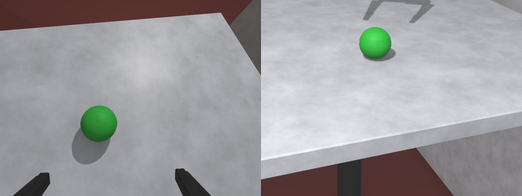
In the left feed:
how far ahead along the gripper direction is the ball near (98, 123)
Around 115 mm to go.
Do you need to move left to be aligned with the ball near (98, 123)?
yes
